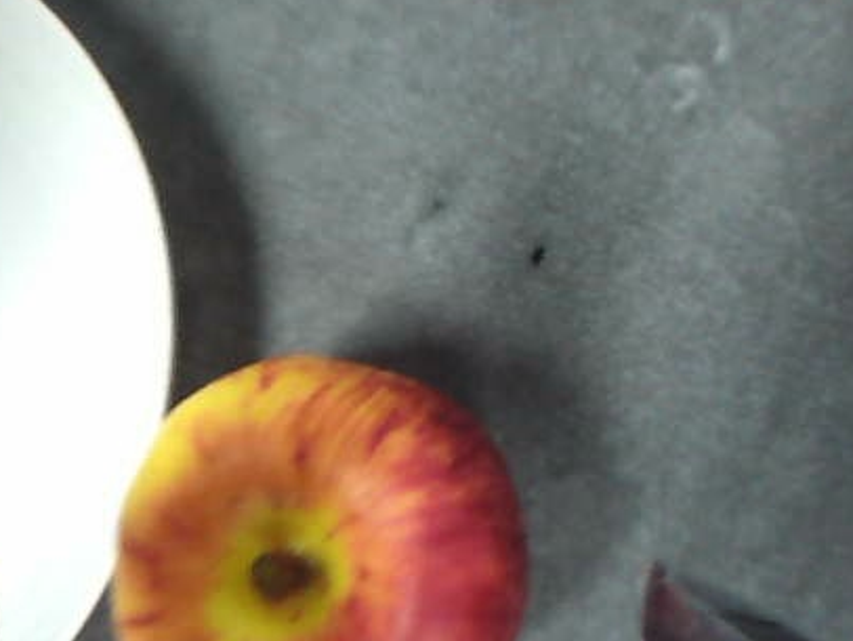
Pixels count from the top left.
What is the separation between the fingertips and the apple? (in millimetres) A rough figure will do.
approximately 10 mm
